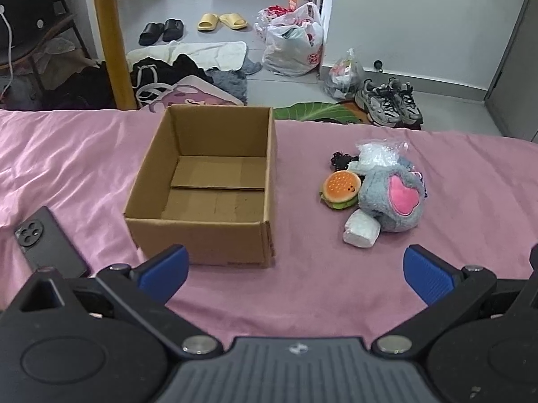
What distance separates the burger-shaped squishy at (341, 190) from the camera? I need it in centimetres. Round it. Looks like 44 cm.
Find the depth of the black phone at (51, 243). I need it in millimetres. Approximately 356 mm.
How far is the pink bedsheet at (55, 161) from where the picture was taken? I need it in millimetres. 453 mm or so.
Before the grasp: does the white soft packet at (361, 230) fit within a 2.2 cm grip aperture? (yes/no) no
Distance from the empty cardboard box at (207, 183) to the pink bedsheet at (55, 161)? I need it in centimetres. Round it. Roughly 28 cm.
